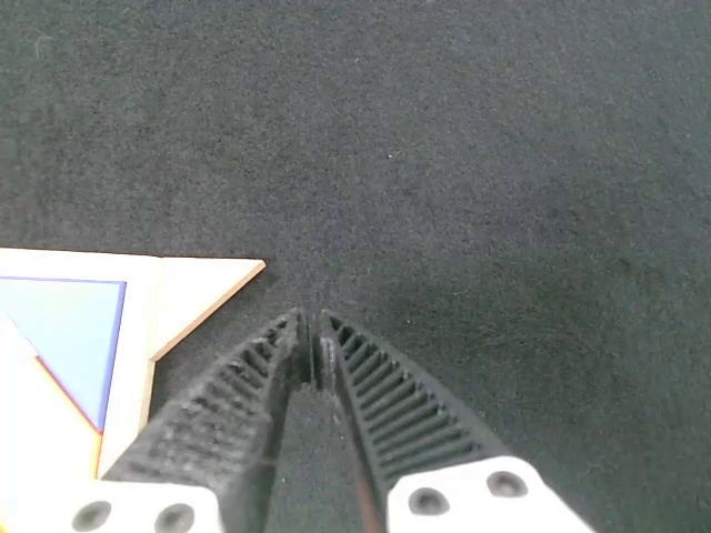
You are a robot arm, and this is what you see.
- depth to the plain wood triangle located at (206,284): 175 millimeters.
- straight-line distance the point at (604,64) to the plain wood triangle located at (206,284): 193 millimeters.
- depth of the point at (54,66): 201 millimeters.
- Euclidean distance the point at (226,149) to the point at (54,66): 77 millimeters.
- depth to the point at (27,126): 193 millimeters.
